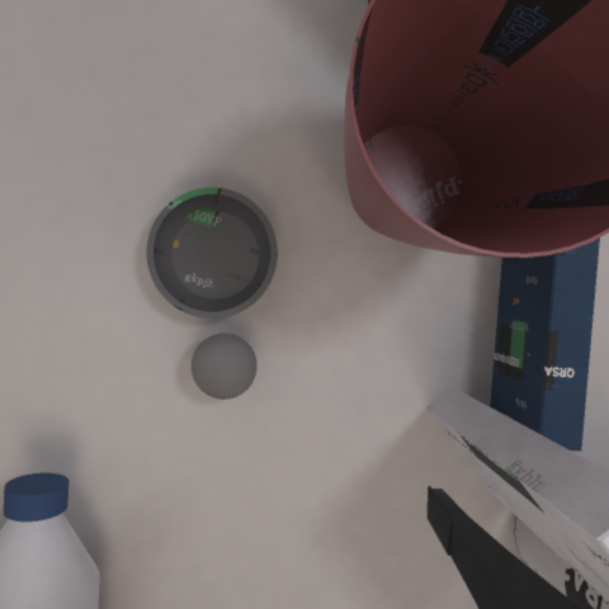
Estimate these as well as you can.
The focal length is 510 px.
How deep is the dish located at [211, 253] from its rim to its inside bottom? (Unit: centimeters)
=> 1.6 cm.
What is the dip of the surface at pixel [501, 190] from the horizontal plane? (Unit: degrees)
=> 81 deg.
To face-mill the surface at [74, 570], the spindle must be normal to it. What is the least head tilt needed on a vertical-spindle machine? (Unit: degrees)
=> 75 deg.
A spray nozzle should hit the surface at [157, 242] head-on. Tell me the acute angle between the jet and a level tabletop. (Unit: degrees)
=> 19 deg.
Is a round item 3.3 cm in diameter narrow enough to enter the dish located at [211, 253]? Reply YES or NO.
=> YES.
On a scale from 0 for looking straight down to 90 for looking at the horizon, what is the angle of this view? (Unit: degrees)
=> 4 deg.
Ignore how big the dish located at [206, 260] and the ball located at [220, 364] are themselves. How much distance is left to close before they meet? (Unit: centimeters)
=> 0.8 cm.
